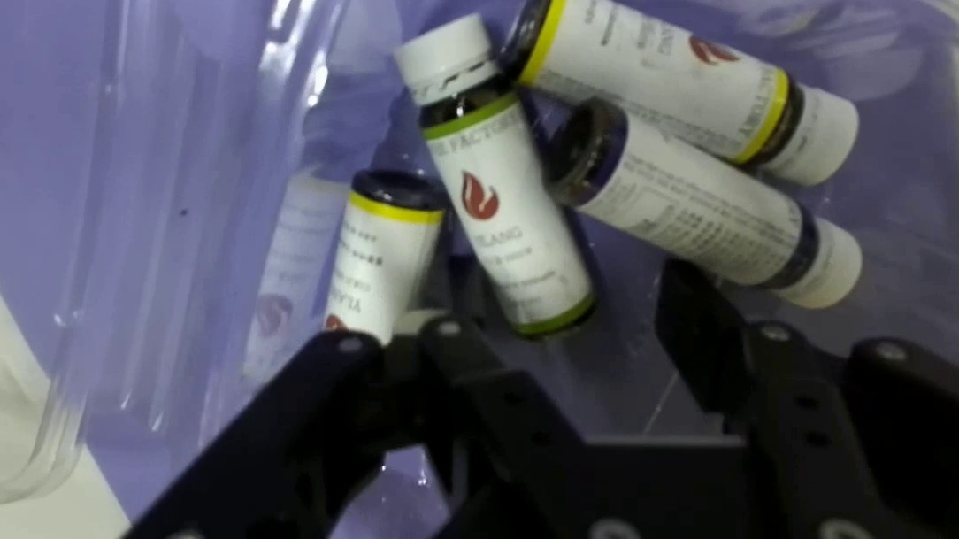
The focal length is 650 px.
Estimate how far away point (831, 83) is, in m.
0.163
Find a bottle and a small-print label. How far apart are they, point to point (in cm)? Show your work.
Bottle: pixel (588, 49), depth ≈ 14.1 cm
Small-print label: pixel (387, 234), depth ≈ 15.3 cm
Offset in the image plane ≈ 6.1 cm
Depth offset = 15.3 - 14.1 = 1.2 cm
Distance = √(offset in the image plane² + depth offset²) = √(6.1² + 1.2²) = 6.2 cm
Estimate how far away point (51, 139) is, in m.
0.175
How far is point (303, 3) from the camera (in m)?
0.162
